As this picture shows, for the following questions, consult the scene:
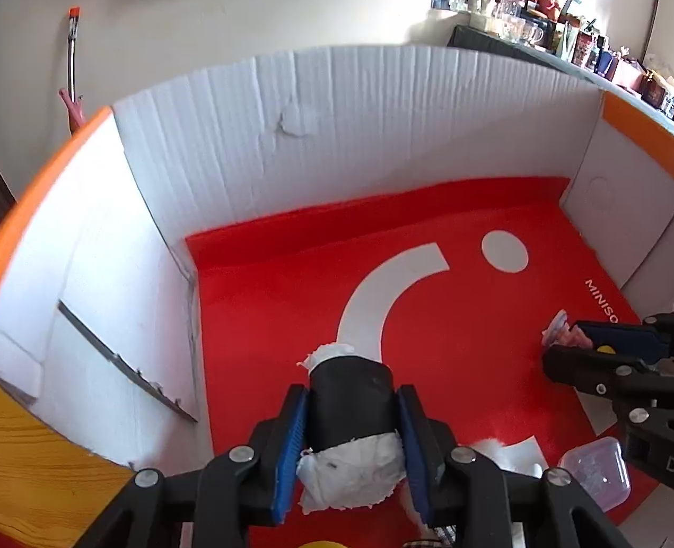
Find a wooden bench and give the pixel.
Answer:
(6, 464)

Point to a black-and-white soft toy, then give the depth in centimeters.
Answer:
(349,420), 9.7 centimeters

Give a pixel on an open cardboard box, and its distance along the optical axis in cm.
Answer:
(352, 119), 14.3 cm

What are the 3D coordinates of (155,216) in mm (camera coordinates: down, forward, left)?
(-30, 138, 88)

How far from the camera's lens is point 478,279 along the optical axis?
0.171 m

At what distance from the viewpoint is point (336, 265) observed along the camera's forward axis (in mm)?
178

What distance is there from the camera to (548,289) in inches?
6.47

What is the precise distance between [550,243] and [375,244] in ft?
0.403

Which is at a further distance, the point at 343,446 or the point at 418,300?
the point at 418,300

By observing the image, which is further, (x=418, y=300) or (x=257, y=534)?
(x=418, y=300)

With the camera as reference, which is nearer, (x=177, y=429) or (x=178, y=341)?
(x=177, y=429)

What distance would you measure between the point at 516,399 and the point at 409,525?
0.076m

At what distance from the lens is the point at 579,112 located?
5.86 inches

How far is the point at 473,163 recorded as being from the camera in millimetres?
175

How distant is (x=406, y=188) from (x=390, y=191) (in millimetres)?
10

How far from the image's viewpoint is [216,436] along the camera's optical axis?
0.397 ft

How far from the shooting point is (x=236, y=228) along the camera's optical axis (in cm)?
16.4

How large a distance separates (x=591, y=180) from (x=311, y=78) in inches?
7.73

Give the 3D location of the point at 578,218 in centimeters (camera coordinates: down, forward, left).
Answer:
(-4.7, 19.0, -17.8)

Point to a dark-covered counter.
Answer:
[509,46]

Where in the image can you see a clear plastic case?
[595,469]

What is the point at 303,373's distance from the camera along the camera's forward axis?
14.1 centimetres
